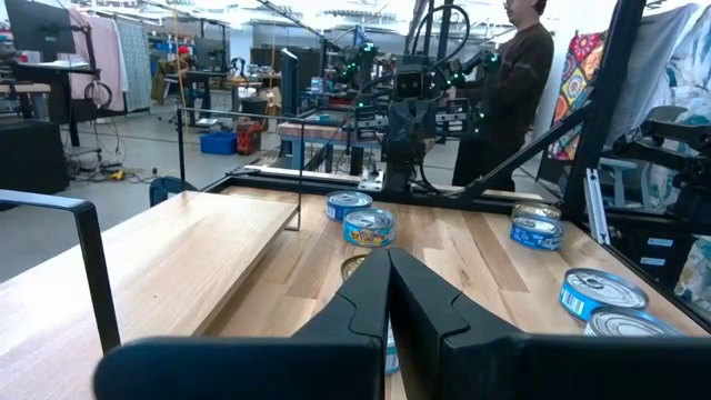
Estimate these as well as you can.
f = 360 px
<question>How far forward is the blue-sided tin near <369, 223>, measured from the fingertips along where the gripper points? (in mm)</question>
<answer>roughly 413 mm</answer>
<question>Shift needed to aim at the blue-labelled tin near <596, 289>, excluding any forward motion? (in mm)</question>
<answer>right 268 mm, then down 182 mm</answer>
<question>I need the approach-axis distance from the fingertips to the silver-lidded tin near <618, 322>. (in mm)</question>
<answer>roughly 201 mm</answer>
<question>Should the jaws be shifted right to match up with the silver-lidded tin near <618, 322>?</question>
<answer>yes</answer>
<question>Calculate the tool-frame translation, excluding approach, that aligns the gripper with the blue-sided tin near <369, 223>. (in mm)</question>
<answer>right 6 mm, then down 163 mm</answer>
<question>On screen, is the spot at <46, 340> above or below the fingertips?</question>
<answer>below</answer>
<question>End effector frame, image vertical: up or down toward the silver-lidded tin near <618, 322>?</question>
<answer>down</answer>
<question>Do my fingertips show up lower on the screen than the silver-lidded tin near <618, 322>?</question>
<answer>no</answer>
